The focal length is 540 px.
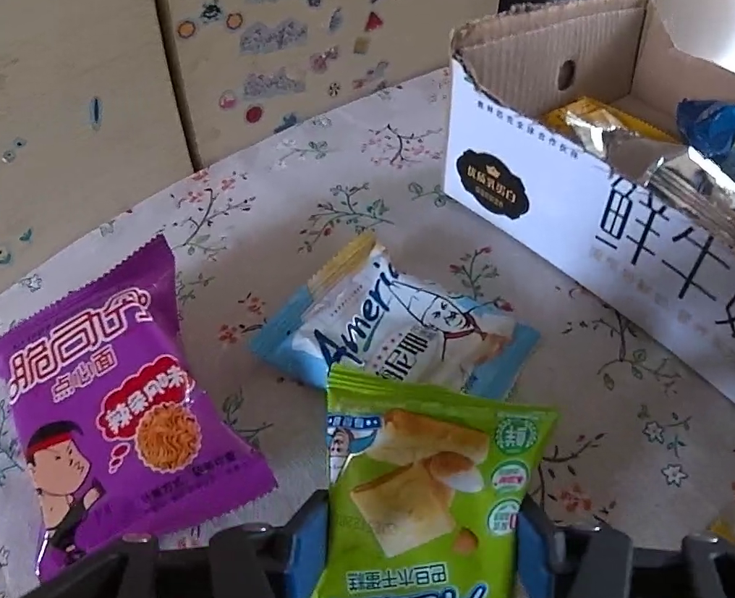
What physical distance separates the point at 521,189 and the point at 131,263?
0.534ft

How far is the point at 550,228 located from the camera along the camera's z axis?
21.8 centimetres

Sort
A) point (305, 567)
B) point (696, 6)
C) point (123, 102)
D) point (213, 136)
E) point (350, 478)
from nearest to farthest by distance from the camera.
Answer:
point (305, 567) < point (350, 478) < point (123, 102) < point (213, 136) < point (696, 6)

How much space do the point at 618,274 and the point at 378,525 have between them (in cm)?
13.8

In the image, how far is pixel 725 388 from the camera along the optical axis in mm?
178

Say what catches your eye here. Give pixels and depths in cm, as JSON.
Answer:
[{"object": "purple noodle pack", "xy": [117, 411], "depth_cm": 16.1}, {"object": "green biscuit pack", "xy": [421, 490], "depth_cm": 13.6}, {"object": "open white cardboard box", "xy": [681, 250], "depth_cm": 16.7}, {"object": "blue-white pack", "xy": [407, 323], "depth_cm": 19.9}]

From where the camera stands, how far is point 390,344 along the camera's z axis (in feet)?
0.63

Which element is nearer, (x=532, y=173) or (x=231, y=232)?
(x=532, y=173)

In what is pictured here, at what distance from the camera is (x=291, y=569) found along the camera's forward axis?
0.10m

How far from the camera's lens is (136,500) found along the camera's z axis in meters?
0.15

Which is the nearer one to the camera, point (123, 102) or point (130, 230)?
point (123, 102)

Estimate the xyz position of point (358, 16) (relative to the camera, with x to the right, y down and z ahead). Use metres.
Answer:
(-0.010, -0.181, 0.310)

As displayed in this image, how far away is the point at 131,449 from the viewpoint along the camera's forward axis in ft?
0.51

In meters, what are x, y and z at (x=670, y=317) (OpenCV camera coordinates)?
(0.118, 0.004, 0.187)

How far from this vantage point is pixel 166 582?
0.270 ft

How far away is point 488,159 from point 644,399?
120mm

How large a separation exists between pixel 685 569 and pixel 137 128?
0.29 m

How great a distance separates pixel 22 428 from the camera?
0.512 feet
